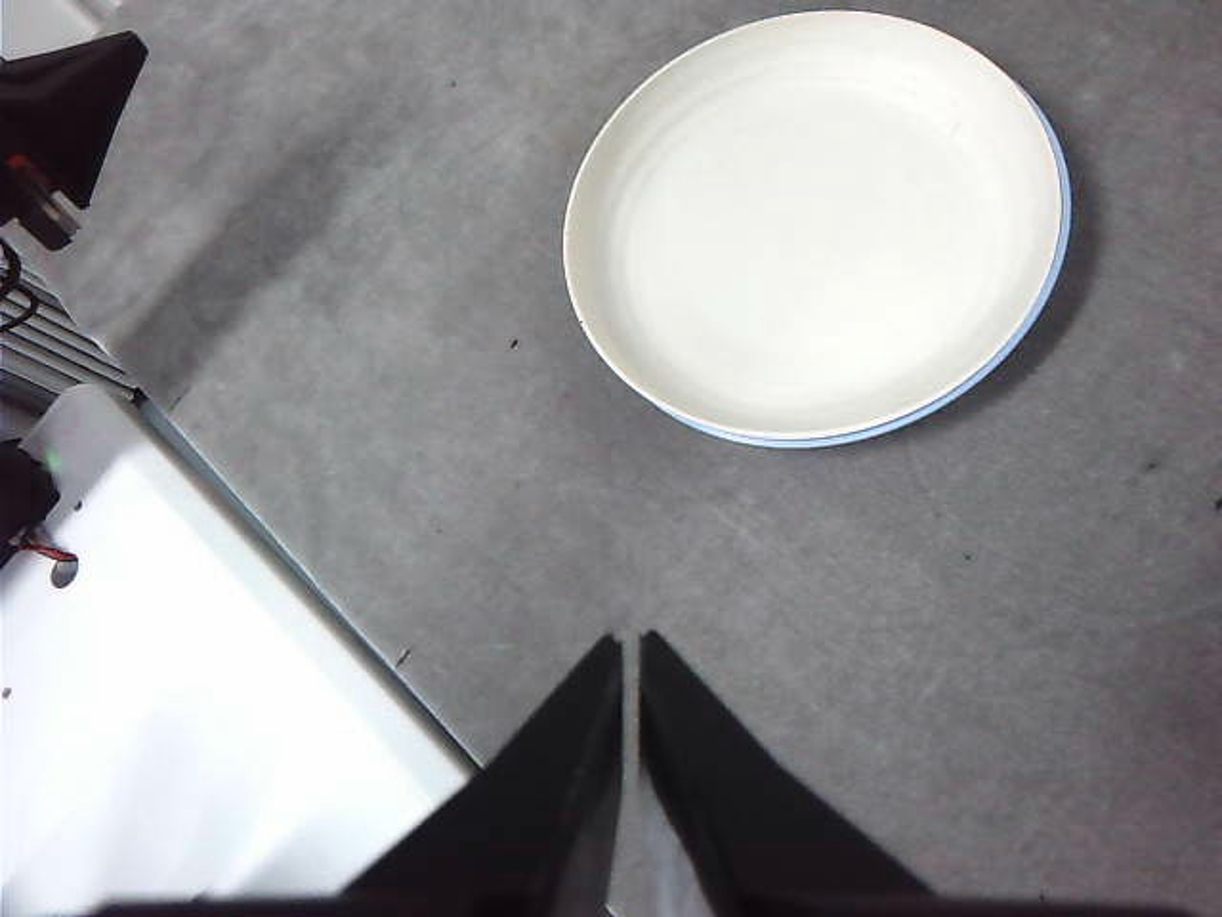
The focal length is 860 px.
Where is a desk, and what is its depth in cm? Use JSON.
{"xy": [955, 629], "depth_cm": 31.6}
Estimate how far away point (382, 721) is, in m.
0.378
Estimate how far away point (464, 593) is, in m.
0.389
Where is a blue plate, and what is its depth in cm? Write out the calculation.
Location: (1054, 232)
Edge pixels: (646, 398), (986, 57)
Size in the image = sqrt((986 - 646)^2 + (398 - 57)^2) = 482 px
Real size ≈ 19.7 cm
Depth = focal length * real size / size in the image = 860 * 19.7 / 482 = 35.1 cm
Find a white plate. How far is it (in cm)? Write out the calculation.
Location: (814, 218)
Edge pixels: (646, 398), (986, 58)
Size in the image = sqrt((986 - 646)^2 + (398 - 58)^2) = 481 px
Real size ≈ 19.7 cm
Depth = focal length * real size / size in the image = 860 * 19.7 / 481 = 35.2 cm
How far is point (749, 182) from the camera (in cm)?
40.3
